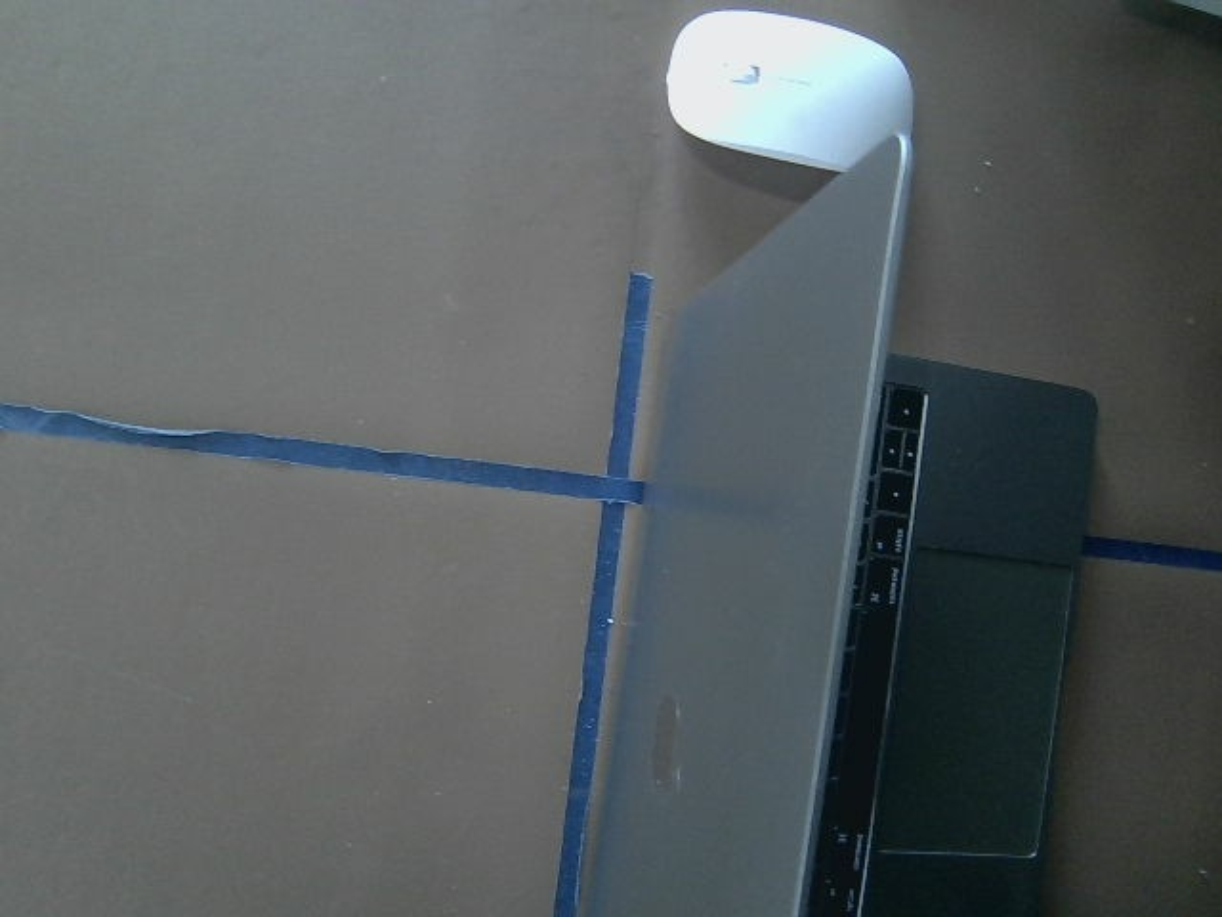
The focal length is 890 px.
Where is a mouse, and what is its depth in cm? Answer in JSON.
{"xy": [770, 85], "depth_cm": 37.1}
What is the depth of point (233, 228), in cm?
33.7
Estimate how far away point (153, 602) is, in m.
0.330
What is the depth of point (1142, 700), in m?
0.431
